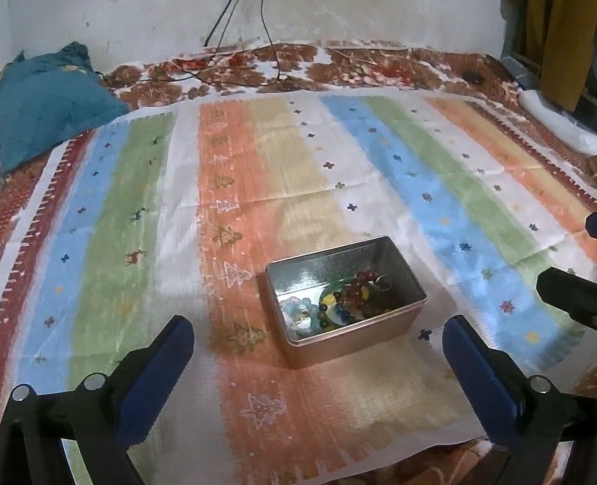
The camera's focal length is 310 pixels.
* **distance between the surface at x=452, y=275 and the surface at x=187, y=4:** 1.116 m
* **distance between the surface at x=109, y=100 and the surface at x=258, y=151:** 0.505 m
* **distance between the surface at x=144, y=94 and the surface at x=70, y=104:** 0.242 m
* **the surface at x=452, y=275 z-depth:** 0.372 m
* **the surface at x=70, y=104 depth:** 0.585 m
